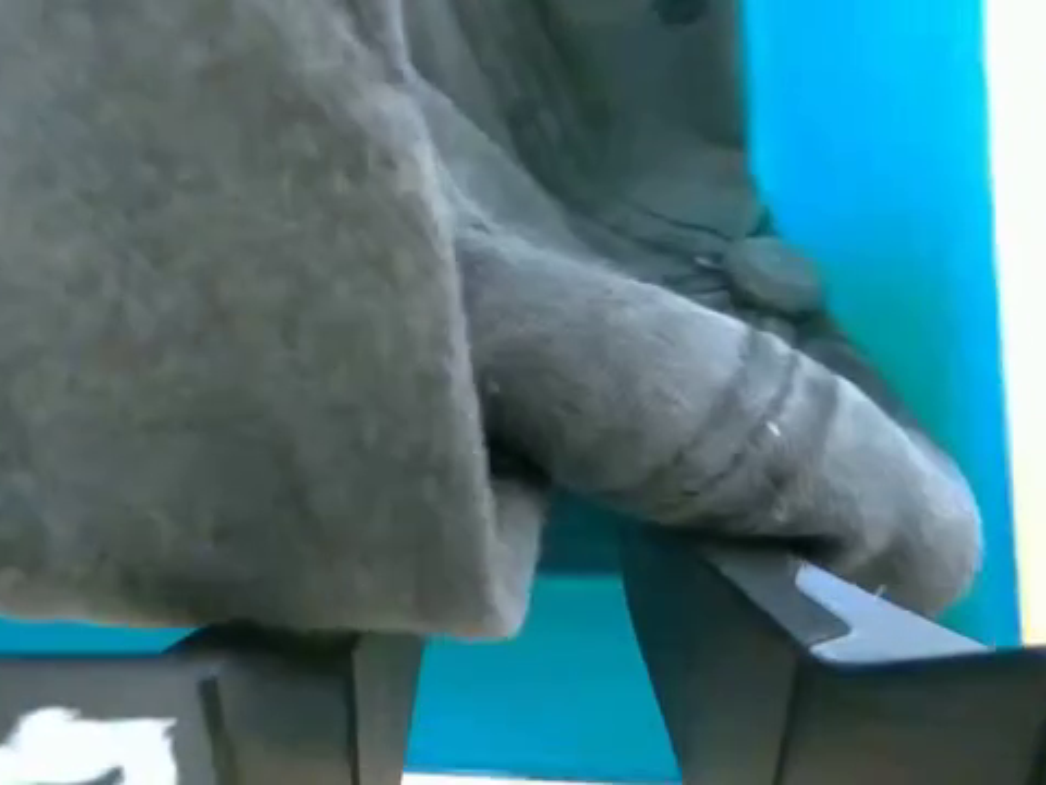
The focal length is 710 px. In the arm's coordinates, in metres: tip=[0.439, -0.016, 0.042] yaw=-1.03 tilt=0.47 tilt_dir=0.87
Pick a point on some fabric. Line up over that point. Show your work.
Fabric: pixel (212, 284)
Spot straight below the gripper: (540, 515)
Offset right in the picture ≈ -0.025 m
Offset up in the picture ≈ 0.024 m
Picture right, in the arm's axes = (cos(yaw), sin(yaw)) = (cos(-1.03), sin(-1.03)) = (0.515, -0.857)
Picture up, in the arm's axes = (-sin(yaw), cos(yaw)) = (0.857, 0.515)
Move = offset right × picture right + offset up × picture up = -0.025 × (0.515, -0.857) + 0.024 × (0.857, 0.515) = (0.008, 0.034) m
Target = tip + move = (0.439, -0.016) + (0.008, 0.034) = (0.447, 0.018) m
Length of the move = √(0.008² + 0.034²) = 0.035 m
Lined up already (within 0.02 m)? 0.035 ≥ 0.02, so no
